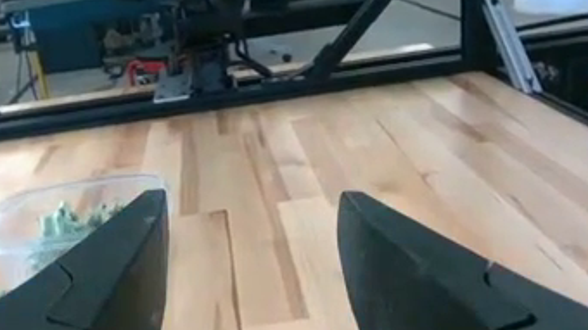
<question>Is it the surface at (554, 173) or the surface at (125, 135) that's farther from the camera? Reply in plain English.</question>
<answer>When the surface at (554, 173) and the surface at (125, 135) are compared by camera distance, the farther is the surface at (125, 135).</answer>
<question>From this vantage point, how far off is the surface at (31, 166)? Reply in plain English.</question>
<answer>In camera coordinates, the surface at (31, 166) has a depth of 45.6 centimetres.</answer>
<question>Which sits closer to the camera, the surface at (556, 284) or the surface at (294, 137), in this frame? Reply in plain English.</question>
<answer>In this photo, of the surface at (556, 284) and the surface at (294, 137), the one closer to the camera is the surface at (556, 284).</answer>
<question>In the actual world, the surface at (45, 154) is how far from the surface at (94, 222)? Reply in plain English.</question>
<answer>The surface at (94, 222) lies at a distance from the surface at (45, 154) of about 13.9 centimetres.</answer>
